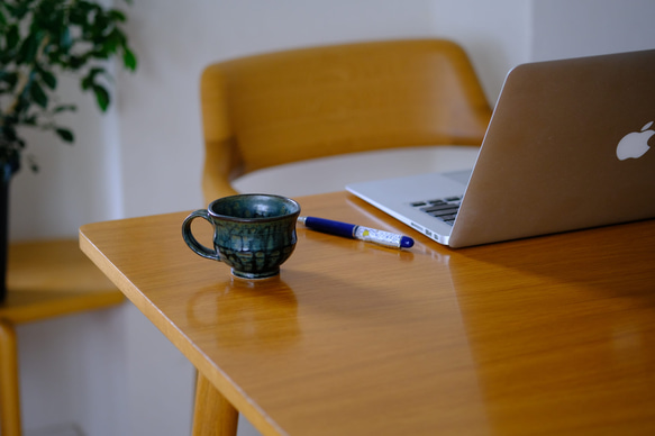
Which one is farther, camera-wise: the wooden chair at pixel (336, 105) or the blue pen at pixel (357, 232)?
The wooden chair

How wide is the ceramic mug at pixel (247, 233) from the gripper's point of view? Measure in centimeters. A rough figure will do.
8 centimeters

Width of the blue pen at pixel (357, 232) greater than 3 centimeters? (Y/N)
N

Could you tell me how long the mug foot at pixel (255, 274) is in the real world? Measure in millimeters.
46 millimeters

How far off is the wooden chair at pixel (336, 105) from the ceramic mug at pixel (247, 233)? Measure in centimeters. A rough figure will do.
93 centimeters

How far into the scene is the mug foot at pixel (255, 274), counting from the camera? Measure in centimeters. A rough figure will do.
117 centimeters

